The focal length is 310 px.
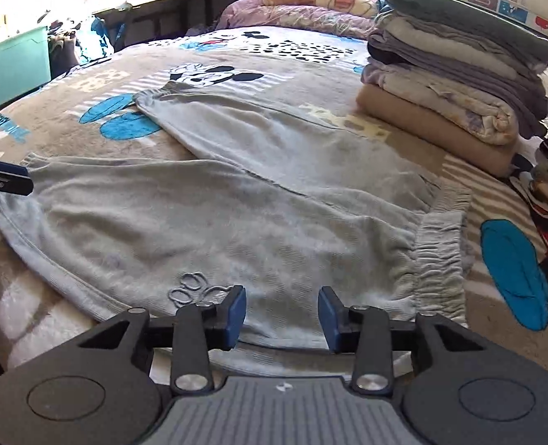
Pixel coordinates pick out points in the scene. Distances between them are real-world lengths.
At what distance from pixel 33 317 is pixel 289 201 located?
22.8 cm

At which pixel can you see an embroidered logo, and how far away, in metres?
(193, 289), 0.193 metres

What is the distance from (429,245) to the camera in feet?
0.629

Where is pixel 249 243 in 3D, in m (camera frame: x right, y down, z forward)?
(-0.017, 0.015, 0.218)

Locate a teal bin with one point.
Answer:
[5, 66]

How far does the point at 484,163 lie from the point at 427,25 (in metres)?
0.204

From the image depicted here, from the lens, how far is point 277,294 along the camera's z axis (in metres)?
0.187

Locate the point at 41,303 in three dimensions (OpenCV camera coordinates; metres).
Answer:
(-0.183, 0.064, 0.185)

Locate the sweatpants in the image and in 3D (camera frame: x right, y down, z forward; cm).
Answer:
[224, 223], at (-3.8, 0.1, 23.4)

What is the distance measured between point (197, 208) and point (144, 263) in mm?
65

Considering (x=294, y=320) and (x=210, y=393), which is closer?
(x=210, y=393)

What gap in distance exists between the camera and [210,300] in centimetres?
18.7

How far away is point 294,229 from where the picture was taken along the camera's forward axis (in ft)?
0.730

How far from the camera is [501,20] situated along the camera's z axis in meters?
0.242

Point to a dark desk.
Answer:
[170,8]

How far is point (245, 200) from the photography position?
24.8 cm

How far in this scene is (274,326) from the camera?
174 mm

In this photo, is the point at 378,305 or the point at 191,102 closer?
the point at 378,305

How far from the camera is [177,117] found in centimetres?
38.8

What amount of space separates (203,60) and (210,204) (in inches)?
23.08

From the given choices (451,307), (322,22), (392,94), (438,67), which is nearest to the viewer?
(451,307)
